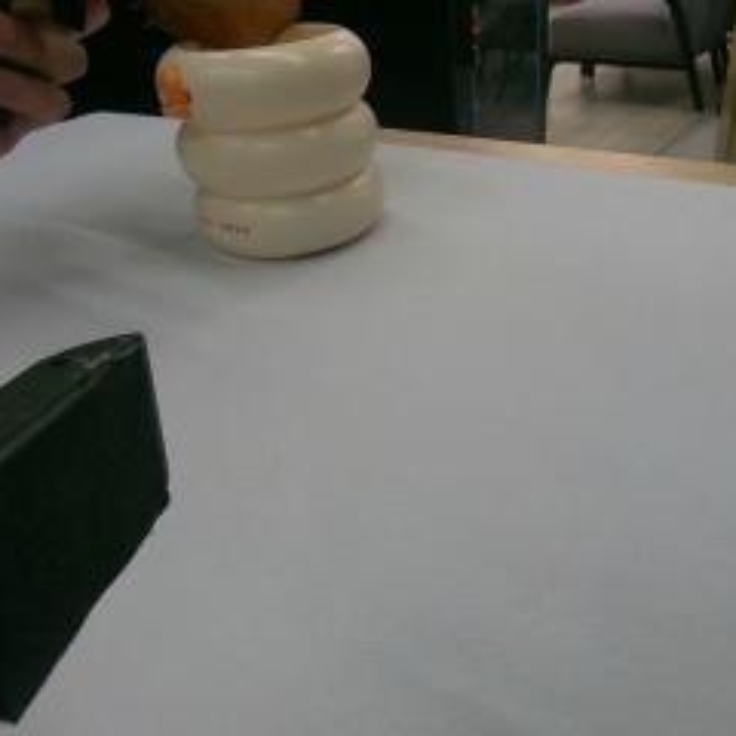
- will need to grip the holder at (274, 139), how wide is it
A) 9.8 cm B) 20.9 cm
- A) 9.8 cm
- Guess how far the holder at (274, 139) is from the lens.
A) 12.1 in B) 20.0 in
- A) 12.1 in
